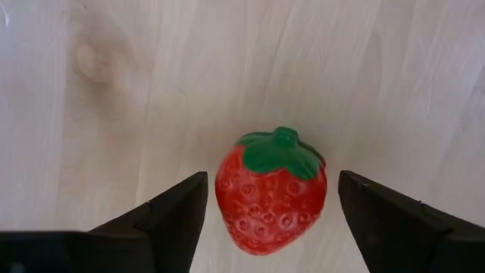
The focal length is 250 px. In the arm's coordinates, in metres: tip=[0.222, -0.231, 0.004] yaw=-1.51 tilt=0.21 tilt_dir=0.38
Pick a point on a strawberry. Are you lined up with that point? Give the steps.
Strawberry: pixel (270, 178)
Going straight down, the gripper lands at: (267, 182)
Gap right in the image ≈ 0.001 m
Gap up in the image ≈ 0.011 m
Image right, in the arm's axes = (cos(yaw), sin(yaw)) = (cos(-1.51), sin(-1.51)) = (0.061, -0.998)
Image up, in the arm's axes = (-sin(yaw), cos(yaw)) = (0.998, 0.061)
Move = gap right × image right + gap up × image up = 0.001 × (0.061, -0.998) + 0.011 × (0.998, 0.061) = (0.011, 0.000) m
Goal = tip + move = (0.222, -0.231) + (0.011, 0.000) = (0.233, -0.231) m
Length of the move = √(0.011² + 0.000²) = 0.011 m
Lined up (within 0.02 m)? 0.011 < 0.02, so yes
